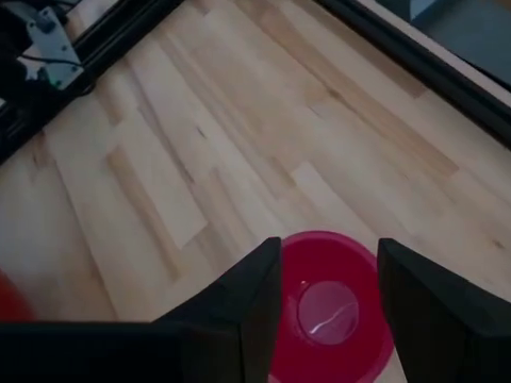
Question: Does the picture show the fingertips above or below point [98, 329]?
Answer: Above.

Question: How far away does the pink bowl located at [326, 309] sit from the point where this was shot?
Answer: ~28.3 cm.

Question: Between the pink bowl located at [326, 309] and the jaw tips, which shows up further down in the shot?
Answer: The pink bowl located at [326, 309].

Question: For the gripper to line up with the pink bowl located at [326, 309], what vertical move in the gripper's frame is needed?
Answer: 13.4 cm down.

